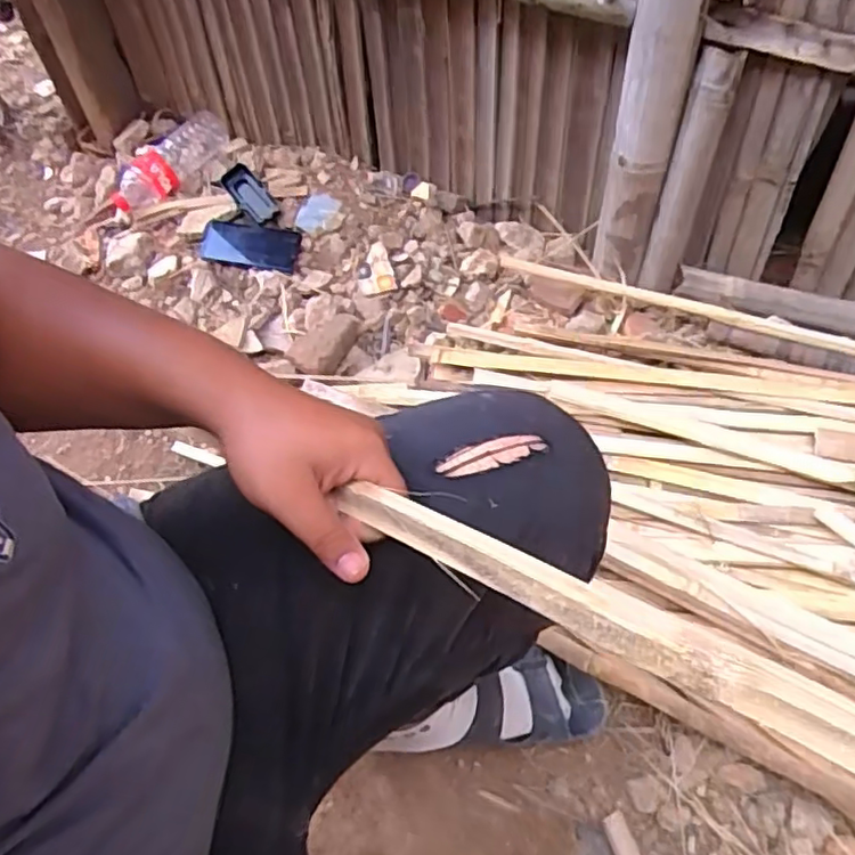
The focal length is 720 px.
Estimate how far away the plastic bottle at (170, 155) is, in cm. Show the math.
Edge pixels: (114, 207), (220, 120)
Physical span across the view ≈ 24.1 cm
Span in pixels = sqrt((220 - 114)^2 + (207 - 120)^2) = 137 px
Depth = focal length * physical span / span in pixels = 720 * 24.1 / 137 = 126.7 cm
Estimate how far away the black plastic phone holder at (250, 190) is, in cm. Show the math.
Edge pixels: (230, 168), (271, 222)
Physical span across the view ≈ 11.2 cm
Span in pixels = sqrt((271 - 230)^2 + (222 - 168)^2) = 68 px
Depth = focal length * physical span / span in pixels = 720 * 11.2 / 68 = 118.6 cm
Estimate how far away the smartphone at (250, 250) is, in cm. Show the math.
Edge pixels: (202, 239), (299, 253)
Physical span across the view ≈ 15.8 cm
Span in pixels = sqrt((299 - 202)^2 + (253 - 239)^2) = 98 px
Depth = focal length * physical span / span in pixels = 720 * 15.8 / 98 = 116.1 cm
